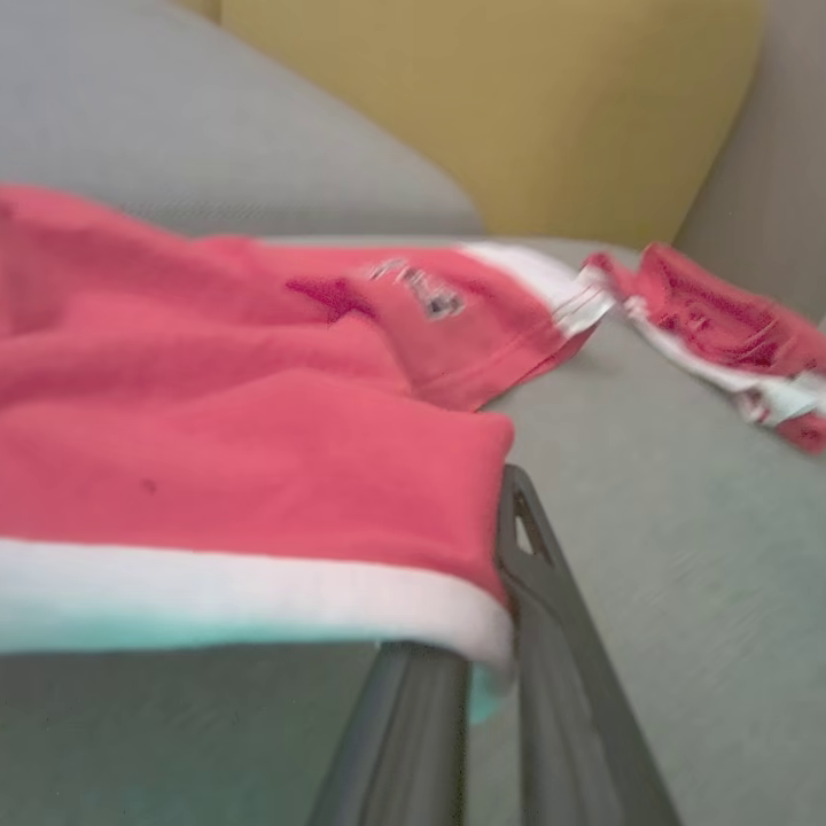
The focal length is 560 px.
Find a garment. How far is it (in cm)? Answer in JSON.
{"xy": [723, 330], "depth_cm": 34.7}
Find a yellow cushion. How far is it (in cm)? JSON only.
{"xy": [565, 99], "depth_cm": 61.5}
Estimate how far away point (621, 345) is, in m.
0.344
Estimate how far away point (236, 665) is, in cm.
13.5
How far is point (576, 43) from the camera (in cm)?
59.0
